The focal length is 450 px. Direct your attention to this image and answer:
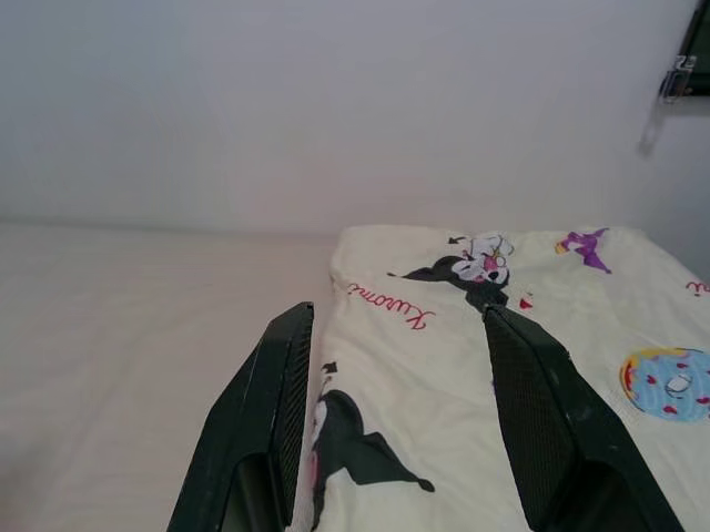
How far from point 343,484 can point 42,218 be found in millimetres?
952

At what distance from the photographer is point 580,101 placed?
2.783 ft

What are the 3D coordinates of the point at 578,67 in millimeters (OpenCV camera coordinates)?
(414, -358, 827)

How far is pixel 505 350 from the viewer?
99 mm

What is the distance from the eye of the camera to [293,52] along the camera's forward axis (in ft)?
2.724

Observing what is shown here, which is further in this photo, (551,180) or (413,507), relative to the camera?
(551,180)

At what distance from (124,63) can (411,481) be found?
86.8 cm

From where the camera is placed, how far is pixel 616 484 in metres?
0.064

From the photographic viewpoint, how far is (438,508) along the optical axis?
17.02 inches

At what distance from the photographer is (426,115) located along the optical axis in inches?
34.15

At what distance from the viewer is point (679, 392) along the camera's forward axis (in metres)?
0.560

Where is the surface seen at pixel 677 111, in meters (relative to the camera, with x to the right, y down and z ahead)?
(0.614, -0.284, 0.850)

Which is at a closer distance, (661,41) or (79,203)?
(661,41)

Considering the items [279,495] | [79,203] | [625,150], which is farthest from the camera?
[79,203]

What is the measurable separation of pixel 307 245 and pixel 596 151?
0.609 meters

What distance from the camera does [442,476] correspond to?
46.3 centimetres

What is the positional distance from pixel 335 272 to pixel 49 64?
2.221ft

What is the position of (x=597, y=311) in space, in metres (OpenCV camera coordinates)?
(0.382, 0.081, 0.704)

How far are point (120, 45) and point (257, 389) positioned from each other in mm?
966

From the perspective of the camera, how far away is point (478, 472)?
46.8 centimetres

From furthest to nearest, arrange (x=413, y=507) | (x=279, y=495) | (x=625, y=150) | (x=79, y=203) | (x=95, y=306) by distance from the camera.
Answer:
(x=79, y=203), (x=625, y=150), (x=95, y=306), (x=413, y=507), (x=279, y=495)

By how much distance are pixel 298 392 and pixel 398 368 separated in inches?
20.39

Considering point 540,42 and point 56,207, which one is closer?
point 540,42
